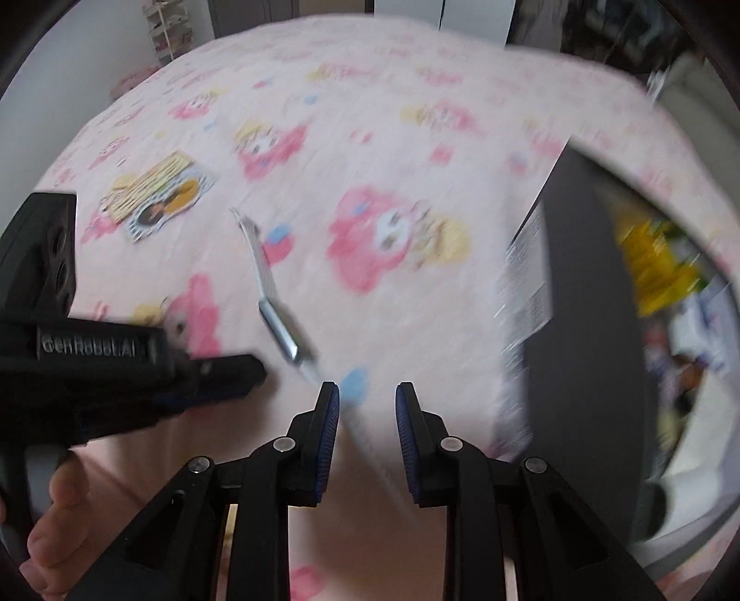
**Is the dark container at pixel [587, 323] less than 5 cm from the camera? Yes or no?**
no

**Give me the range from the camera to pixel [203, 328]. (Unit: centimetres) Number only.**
16.3

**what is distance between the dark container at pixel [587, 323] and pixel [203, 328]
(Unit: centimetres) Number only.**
21.1

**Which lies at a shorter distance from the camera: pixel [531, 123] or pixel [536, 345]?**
pixel [536, 345]

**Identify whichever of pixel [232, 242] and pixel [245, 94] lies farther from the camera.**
pixel [245, 94]

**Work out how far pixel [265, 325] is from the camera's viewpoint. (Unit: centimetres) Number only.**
16.5

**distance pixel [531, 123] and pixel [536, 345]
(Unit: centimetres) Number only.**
35.8

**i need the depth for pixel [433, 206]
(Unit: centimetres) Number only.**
19.9

